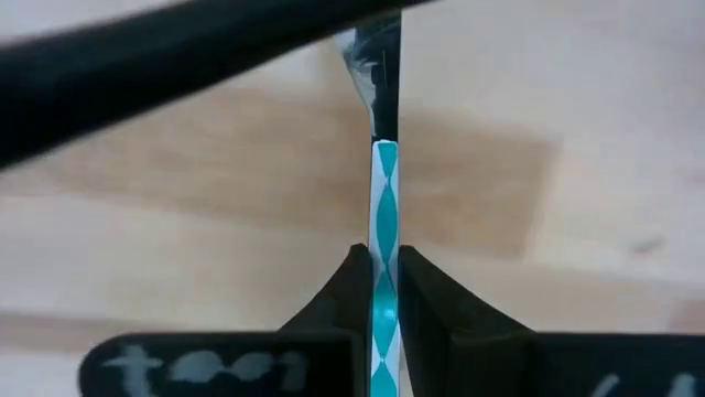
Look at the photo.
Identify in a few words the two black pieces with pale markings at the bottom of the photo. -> The gripper's fingers
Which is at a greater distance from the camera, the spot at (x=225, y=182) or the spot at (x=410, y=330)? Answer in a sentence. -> Comparing how far the spot at (x=225, y=182) and the spot at (x=410, y=330) are from the camera, the farther is the spot at (x=225, y=182).
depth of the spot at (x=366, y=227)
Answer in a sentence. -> The distance from the camera to the spot at (x=366, y=227) is 0.159 m.
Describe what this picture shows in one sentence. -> A black gripper holds a thin upright object with a teal-and-white patterned handle above a blurry, light wood-look surface, with a black bar crossing the upper left.
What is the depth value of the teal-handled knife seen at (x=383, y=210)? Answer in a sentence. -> From the viewpoint of this photo, the teal-handled knife seen at (x=383, y=210) is 0.104 m away.
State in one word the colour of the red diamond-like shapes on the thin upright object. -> Teal
